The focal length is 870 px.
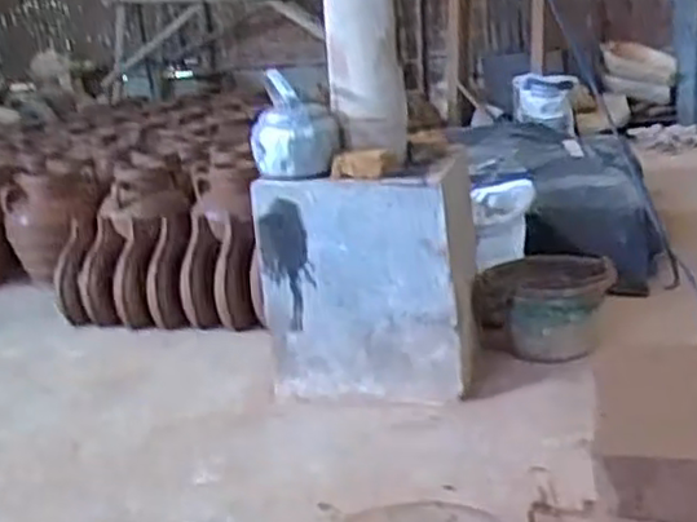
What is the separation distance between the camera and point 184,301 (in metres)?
2.026

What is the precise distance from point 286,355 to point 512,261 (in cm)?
51.4

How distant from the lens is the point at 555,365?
1.642 meters

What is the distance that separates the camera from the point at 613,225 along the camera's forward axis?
6.626 feet

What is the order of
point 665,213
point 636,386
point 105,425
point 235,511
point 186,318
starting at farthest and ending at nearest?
1. point 665,213
2. point 186,318
3. point 105,425
4. point 235,511
5. point 636,386

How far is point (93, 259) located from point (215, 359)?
41.2cm

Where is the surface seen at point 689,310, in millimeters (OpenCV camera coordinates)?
(725, 106, 1841)

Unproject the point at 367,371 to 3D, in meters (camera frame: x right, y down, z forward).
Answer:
(0.034, 0.196, 1.542)

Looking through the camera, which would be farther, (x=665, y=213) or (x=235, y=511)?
(x=665, y=213)

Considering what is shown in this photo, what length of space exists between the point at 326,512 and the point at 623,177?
132.7 cm

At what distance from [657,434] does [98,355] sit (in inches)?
54.74

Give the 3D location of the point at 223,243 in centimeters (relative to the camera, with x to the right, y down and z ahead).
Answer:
(-29.9, -4.2, 207.3)

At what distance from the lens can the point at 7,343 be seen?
2.012 m

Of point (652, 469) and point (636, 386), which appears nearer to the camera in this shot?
point (652, 469)

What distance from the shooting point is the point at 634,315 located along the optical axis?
187.4 cm

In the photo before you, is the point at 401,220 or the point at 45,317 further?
the point at 45,317

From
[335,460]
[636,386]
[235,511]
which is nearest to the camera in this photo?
[636,386]

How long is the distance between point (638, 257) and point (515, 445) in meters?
0.754

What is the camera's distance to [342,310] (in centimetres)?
153.6

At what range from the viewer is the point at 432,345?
151.9cm

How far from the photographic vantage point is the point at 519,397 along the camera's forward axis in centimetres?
151.2

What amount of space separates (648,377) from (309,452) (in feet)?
2.006

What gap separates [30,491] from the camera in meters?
1.390
